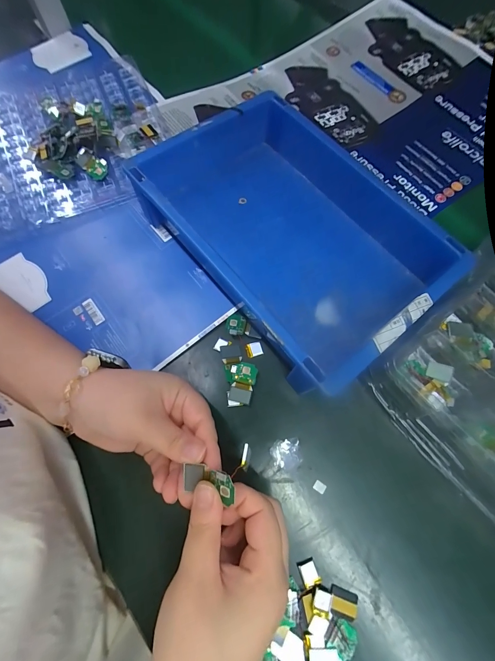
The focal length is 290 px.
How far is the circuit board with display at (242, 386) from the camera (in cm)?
28.6
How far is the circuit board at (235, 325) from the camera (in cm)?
30.3
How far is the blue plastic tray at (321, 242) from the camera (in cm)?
31.6
